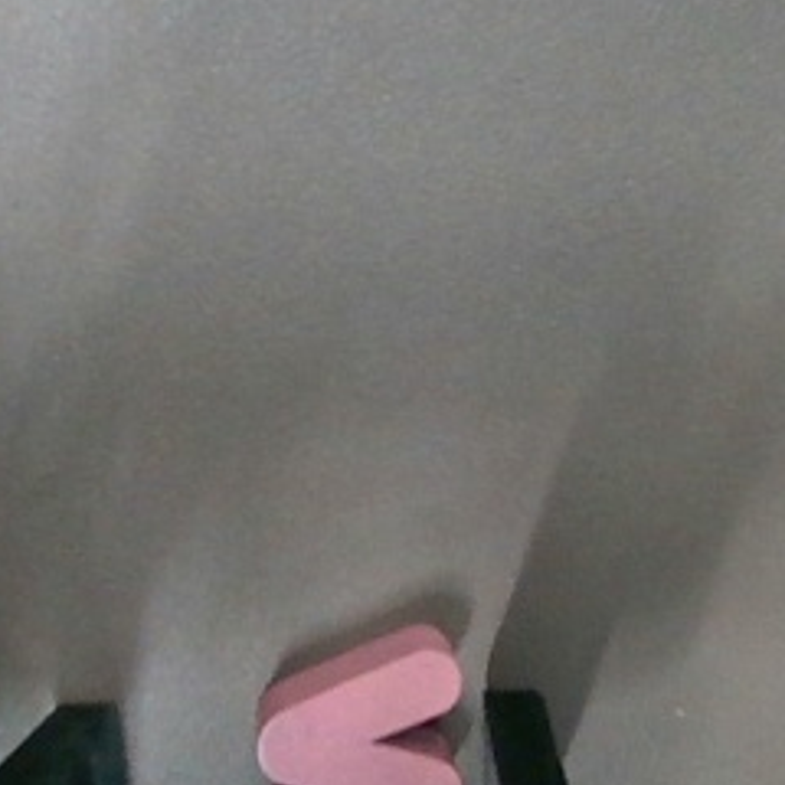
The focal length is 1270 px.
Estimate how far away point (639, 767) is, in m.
0.16
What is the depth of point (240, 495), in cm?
14.8
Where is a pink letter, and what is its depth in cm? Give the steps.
Pixel: (364, 776)
Edge pixels: (263, 775), (459, 775)
Span in pixels = 459 - 263 = 196 px
True span ≈ 2.3 cm
Depth = focal length × true span / span in pixels = 1270 × 2.3 / 196 = 14.9 cm
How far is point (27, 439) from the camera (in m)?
0.14
